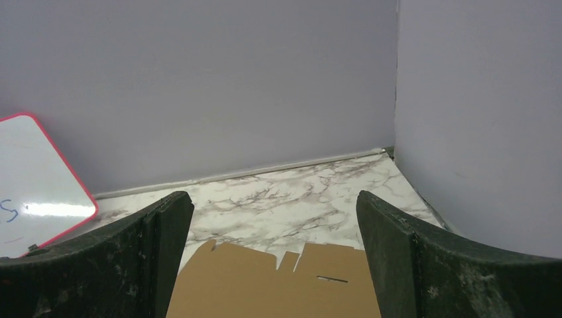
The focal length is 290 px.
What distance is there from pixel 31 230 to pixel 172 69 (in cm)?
45.1

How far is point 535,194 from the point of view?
13.92 inches

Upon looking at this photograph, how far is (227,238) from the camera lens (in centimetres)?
57.4

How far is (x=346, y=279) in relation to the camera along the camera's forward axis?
45.3 cm

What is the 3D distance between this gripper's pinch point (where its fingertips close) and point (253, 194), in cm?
54.5

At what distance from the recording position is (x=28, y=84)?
636 millimetres

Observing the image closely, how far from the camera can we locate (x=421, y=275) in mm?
79

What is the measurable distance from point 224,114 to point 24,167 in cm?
45.4

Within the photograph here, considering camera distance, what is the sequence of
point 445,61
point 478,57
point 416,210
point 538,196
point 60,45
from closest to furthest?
point 538,196, point 478,57, point 445,61, point 416,210, point 60,45

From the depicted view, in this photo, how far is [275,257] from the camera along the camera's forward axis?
1.687ft

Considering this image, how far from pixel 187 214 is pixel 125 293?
0.191 ft

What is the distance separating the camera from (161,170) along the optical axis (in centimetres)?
77.8

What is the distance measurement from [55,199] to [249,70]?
0.520 meters

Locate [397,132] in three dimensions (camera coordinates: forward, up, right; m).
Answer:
(0.745, 0.073, 0.298)

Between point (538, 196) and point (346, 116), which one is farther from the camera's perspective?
point (346, 116)

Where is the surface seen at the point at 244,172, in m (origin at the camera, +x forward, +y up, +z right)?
(0.771, -0.032, -0.103)

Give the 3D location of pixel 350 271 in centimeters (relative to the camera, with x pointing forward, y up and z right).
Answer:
(46.4, -18.0, 10.9)

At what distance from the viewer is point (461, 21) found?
1.414ft

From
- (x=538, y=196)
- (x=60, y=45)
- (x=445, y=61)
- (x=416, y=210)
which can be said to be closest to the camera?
(x=538, y=196)

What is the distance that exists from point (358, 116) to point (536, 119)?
41.9 centimetres

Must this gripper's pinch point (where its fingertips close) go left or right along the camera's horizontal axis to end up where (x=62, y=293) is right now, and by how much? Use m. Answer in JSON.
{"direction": "left", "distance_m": 0.044}

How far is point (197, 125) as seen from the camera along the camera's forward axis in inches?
28.21

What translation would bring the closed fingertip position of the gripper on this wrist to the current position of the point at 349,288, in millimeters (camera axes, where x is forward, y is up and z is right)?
(291, -178, 108)

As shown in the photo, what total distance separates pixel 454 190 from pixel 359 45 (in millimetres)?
365

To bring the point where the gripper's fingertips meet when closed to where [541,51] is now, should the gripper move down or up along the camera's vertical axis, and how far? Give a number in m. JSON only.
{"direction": "up", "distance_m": 0.140}

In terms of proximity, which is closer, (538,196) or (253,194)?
(538,196)

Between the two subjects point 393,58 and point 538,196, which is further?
point 393,58
